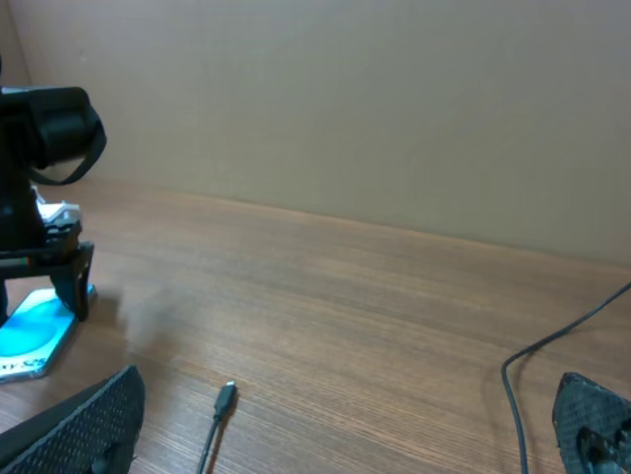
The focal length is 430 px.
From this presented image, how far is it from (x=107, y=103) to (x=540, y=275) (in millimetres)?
828

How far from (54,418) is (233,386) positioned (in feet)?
0.968

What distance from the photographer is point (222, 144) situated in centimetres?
76.0

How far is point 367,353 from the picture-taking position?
391 mm

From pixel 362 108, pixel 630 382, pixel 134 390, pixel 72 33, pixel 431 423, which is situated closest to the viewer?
pixel 134 390

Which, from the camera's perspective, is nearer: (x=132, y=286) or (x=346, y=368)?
(x=346, y=368)

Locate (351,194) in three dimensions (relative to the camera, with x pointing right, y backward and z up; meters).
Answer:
(0.059, -0.674, 0.068)

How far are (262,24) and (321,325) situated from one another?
461mm

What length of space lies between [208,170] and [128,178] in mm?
221

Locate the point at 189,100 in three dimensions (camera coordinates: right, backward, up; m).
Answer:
(-0.216, -0.756, 0.236)

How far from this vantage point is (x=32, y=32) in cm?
88.0

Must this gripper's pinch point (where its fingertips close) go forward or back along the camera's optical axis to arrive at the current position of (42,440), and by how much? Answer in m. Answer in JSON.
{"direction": "back", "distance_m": 0.026}

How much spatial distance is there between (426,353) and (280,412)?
143 millimetres

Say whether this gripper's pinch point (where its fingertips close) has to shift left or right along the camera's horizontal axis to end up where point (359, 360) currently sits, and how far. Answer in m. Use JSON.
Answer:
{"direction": "right", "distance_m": 0.033}

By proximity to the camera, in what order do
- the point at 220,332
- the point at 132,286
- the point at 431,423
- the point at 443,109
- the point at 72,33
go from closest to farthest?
the point at 431,423 → the point at 220,332 → the point at 132,286 → the point at 443,109 → the point at 72,33

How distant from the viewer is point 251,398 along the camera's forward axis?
0.348 metres

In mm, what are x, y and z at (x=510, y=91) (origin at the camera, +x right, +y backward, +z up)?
(243, -510, 181)

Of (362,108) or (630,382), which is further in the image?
(362,108)

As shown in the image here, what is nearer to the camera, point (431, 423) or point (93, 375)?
point (431, 423)

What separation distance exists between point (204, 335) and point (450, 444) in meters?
0.249

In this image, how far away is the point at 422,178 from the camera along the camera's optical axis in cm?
60.9

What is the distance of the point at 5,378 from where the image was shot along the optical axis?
0.381 meters

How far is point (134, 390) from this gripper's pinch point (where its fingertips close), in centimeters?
4.6

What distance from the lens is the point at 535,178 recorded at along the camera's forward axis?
0.534 metres

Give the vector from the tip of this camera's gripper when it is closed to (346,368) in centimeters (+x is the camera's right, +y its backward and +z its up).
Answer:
(2.0, -27.9, -8.0)

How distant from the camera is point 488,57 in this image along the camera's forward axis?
50.9cm

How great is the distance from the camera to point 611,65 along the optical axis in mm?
451
